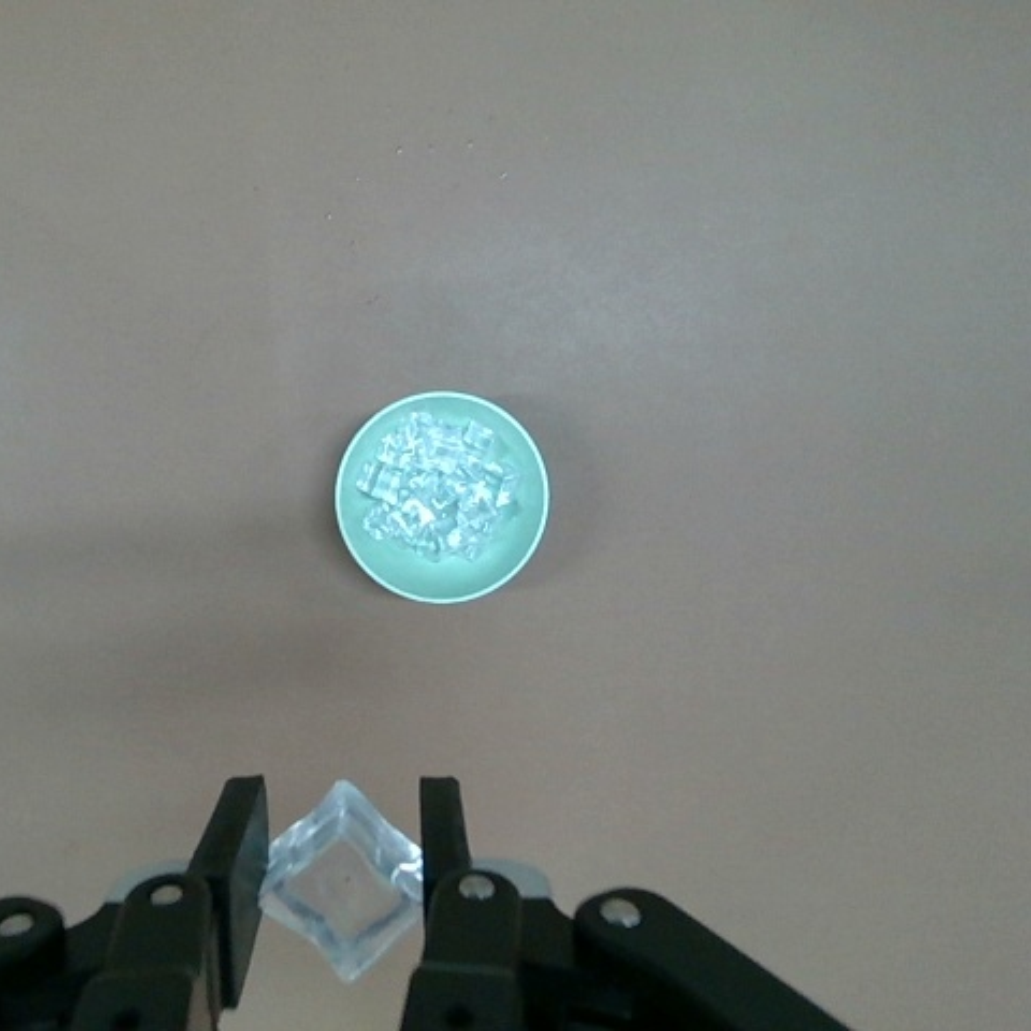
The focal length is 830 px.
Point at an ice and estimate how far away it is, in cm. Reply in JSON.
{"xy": [342, 877], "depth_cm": 18.4}
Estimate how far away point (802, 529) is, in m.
0.571
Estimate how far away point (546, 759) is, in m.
0.603
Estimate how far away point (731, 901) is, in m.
0.614
